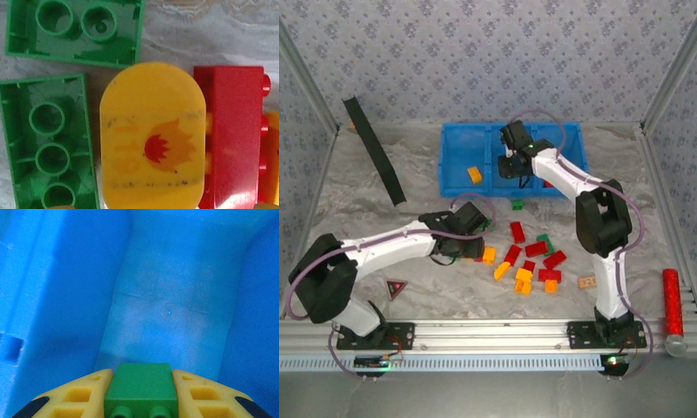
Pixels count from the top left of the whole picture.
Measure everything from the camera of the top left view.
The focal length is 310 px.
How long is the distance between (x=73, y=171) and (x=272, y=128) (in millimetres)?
84

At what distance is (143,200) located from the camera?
11.3cm

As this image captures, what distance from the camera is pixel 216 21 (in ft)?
0.453

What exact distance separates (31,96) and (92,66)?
0.028 meters

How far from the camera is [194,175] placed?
0.373 ft

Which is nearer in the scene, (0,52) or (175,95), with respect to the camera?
(175,95)

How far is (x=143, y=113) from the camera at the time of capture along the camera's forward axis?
10.9 cm

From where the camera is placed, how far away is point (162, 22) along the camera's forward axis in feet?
0.449

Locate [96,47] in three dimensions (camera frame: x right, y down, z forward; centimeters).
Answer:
(-1.8, -2.4, 13.1)

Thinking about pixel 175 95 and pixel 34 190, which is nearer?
pixel 175 95

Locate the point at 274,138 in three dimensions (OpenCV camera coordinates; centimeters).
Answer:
(5.4, 1.4, 12.1)

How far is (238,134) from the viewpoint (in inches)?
4.46

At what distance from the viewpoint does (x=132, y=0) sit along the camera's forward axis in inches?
5.06

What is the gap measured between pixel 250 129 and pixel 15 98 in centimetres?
9.2

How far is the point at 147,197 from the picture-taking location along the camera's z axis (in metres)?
0.113

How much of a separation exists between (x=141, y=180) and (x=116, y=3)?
7.3cm
